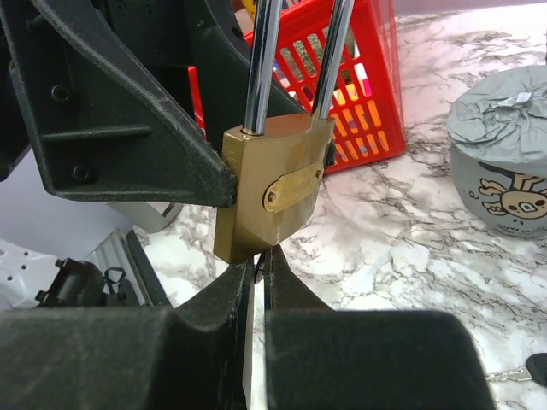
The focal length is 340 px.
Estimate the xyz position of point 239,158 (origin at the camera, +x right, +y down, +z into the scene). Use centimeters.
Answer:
(-1.0, -1.4, 9.7)

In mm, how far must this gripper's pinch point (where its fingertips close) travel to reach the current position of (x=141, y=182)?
59

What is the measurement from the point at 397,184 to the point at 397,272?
0.409 ft

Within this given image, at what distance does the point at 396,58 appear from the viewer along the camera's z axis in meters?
0.505

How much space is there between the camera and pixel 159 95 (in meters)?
0.105

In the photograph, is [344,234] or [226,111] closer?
[226,111]

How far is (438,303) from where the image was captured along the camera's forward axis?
0.317 m

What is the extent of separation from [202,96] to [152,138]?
7.6 cm

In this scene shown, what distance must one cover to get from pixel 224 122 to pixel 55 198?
0.646 metres

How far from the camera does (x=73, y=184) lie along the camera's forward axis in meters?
0.133

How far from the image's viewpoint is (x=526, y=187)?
0.261 meters

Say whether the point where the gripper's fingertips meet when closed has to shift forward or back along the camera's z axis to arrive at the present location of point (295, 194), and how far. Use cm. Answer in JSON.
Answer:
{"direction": "back", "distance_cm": 2.5}

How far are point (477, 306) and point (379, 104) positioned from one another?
23.0 cm

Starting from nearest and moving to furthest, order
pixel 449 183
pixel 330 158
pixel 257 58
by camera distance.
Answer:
pixel 257 58 → pixel 330 158 → pixel 449 183

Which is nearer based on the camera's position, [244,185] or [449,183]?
[244,185]

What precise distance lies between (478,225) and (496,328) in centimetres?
10.7

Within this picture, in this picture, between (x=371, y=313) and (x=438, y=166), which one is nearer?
(x=371, y=313)

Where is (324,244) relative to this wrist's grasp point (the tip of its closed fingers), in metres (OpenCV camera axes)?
(0.068, 0.029, 0.283)

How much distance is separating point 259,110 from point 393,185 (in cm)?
37.0

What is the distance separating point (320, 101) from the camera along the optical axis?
0.405ft

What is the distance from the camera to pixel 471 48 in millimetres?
515

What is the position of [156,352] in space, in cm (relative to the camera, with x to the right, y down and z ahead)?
(-1.2, 1.4, 3.3)

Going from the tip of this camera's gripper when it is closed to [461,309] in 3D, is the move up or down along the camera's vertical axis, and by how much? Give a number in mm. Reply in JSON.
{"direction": "down", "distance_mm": 74}

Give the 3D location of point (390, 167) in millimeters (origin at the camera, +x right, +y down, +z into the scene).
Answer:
(154, -53, 452)

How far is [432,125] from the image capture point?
1.503ft

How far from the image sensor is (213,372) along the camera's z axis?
55mm

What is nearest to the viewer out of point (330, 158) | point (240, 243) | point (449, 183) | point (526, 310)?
point (240, 243)
